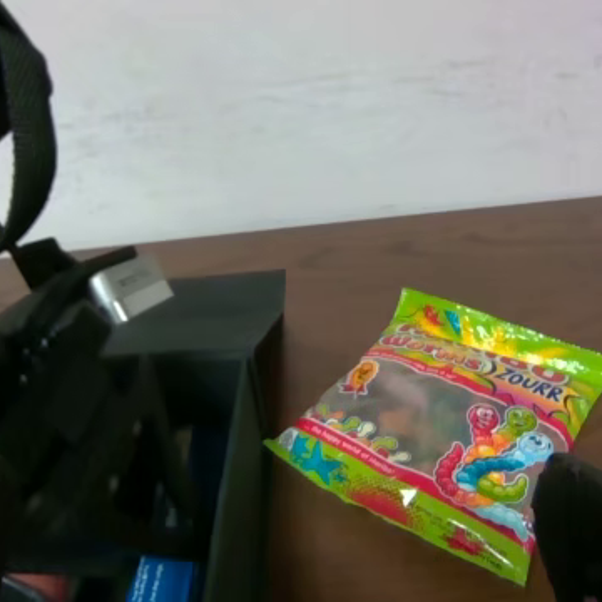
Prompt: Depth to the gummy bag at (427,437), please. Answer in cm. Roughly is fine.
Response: 29 cm

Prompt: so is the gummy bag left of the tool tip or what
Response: no

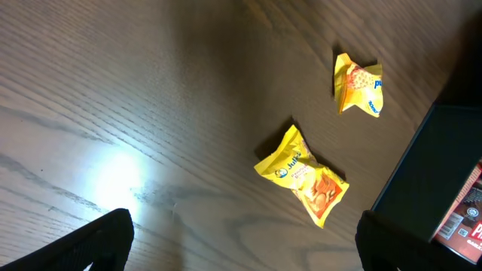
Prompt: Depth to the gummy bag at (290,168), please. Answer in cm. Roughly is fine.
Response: 27 cm

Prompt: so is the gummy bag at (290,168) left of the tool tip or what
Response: no

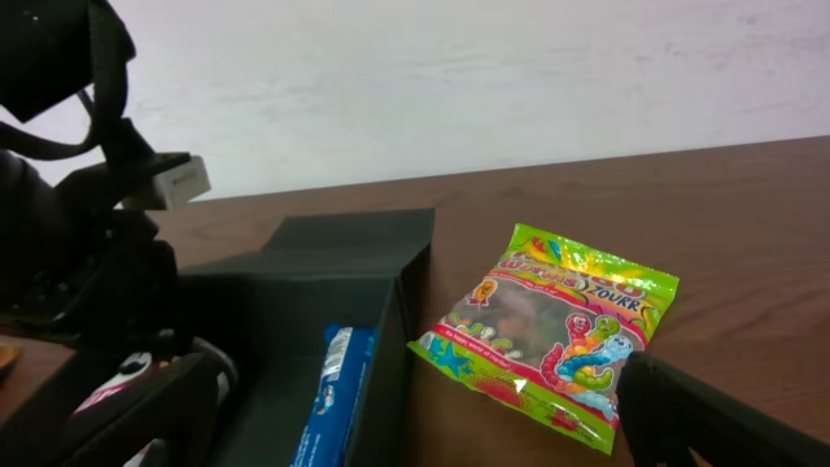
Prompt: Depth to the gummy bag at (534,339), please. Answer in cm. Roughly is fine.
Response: 29 cm

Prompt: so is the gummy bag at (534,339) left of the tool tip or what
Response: no

